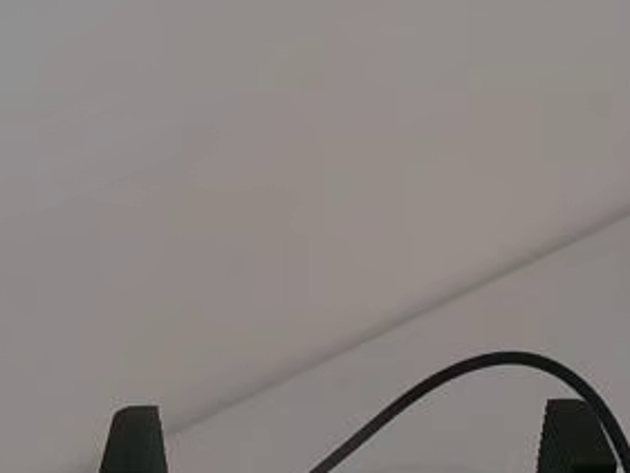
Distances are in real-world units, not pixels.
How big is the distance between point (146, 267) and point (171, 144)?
5.6cm

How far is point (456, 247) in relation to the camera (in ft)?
1.596

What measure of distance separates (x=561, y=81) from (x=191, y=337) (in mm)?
245

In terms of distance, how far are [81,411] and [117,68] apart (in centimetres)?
15.5

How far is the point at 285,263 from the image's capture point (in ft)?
1.427

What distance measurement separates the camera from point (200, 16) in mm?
389

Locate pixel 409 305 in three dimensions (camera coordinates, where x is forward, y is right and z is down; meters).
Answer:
(0.486, 0.052, 0.039)

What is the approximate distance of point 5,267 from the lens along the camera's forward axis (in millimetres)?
371

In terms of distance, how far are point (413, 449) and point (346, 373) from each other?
0.080 metres

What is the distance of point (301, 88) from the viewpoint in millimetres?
418

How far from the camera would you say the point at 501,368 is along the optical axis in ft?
1.446

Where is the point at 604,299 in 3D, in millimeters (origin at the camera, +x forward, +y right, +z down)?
(477, 157, 34)

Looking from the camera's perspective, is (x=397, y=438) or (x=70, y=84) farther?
(x=397, y=438)

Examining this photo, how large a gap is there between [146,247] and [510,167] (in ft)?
0.681

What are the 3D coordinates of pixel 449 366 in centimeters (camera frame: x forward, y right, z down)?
(45.3, 7.0, 6.8)

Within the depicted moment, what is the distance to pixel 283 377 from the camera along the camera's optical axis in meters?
0.459

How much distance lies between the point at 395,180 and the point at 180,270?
0.120m

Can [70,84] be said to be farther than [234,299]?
No

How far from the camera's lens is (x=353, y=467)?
15.67 inches

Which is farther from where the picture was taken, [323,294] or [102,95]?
[323,294]

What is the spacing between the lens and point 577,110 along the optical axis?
50.4 cm
